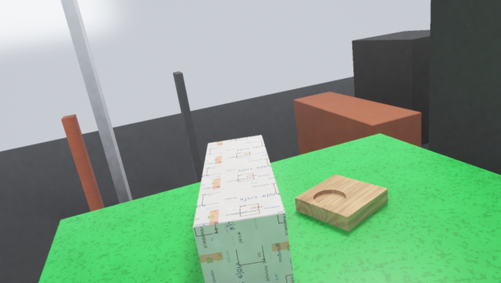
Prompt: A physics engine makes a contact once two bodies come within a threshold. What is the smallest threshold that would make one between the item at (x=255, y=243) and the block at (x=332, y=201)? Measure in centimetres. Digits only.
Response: 3

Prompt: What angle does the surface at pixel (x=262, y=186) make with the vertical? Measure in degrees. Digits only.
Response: 90

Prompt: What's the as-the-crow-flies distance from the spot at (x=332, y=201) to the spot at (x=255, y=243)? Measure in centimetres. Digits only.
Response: 18

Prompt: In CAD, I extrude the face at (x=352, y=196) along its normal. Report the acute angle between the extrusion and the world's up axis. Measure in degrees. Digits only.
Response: 0

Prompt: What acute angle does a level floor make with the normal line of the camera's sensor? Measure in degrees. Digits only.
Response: 18

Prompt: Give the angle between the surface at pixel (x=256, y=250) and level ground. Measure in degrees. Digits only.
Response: 90

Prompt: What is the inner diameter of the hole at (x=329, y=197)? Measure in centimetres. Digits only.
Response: 4

